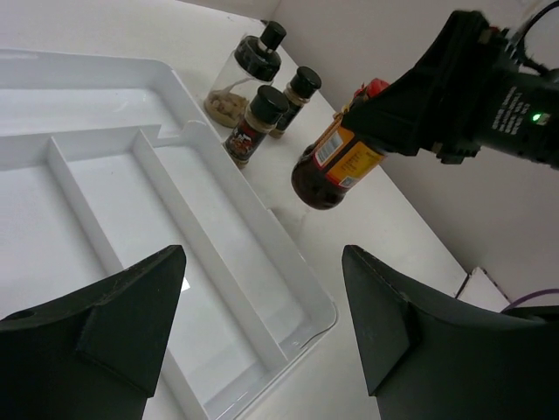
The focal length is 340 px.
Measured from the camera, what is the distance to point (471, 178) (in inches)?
24.88

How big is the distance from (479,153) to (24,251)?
2.237 feet

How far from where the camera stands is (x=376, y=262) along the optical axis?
0.384 feet

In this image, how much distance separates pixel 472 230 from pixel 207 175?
21.00 inches

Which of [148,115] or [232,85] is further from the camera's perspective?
[232,85]

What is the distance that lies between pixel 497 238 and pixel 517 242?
0.103 ft

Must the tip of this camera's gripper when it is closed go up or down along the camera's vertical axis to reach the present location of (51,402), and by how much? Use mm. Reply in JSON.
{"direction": "down", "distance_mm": 20}

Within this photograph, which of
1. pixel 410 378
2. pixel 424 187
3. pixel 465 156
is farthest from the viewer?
pixel 424 187

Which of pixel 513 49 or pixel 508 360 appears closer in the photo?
pixel 508 360

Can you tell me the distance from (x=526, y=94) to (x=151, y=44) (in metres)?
0.466

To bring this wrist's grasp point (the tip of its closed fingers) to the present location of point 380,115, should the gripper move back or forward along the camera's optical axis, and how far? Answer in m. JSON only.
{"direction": "forward", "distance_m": 0.126}

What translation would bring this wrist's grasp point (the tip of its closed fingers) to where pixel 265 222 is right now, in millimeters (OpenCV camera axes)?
(-4, -8, 218)

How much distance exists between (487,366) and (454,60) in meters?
0.230

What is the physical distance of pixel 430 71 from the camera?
24.2 cm

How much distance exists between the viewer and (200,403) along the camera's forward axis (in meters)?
0.229

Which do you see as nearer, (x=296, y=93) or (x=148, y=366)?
(x=148, y=366)

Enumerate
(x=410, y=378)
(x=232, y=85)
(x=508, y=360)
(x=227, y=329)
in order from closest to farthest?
(x=508, y=360)
(x=410, y=378)
(x=227, y=329)
(x=232, y=85)

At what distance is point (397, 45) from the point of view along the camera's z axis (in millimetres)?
656

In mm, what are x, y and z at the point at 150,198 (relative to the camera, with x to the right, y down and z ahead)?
(-121, -17, 336)

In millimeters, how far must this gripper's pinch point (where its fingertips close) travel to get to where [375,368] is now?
66

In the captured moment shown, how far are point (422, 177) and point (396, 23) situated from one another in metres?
0.302

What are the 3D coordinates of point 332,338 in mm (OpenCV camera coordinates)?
(65, 135, 372)

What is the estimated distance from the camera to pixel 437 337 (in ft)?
0.215

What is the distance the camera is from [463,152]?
0.267 meters

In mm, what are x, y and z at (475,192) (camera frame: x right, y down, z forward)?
(380, -41, 634)

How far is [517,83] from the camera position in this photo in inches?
9.04

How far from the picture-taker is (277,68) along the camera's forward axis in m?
0.424
